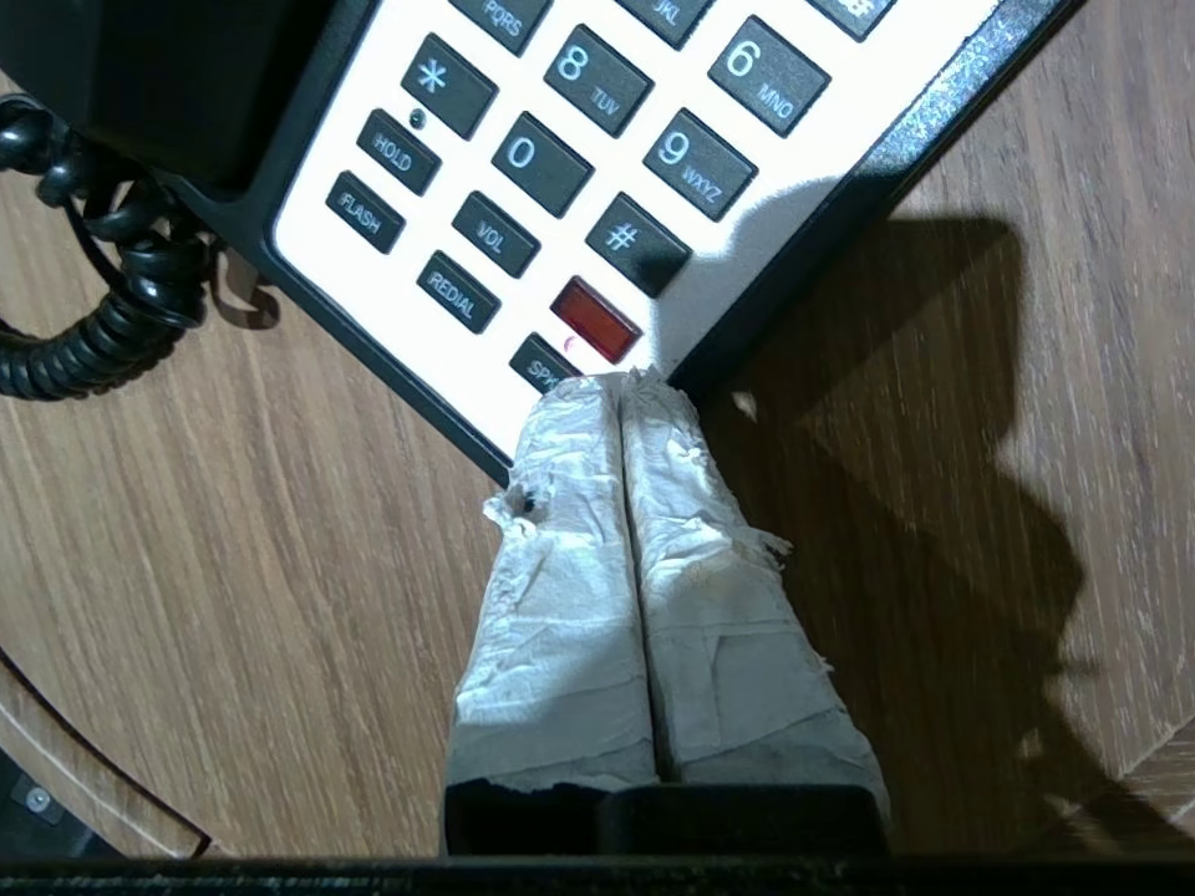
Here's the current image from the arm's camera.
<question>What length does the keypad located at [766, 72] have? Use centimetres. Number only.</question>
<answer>1.4</answer>
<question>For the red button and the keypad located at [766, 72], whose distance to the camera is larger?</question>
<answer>red button</answer>
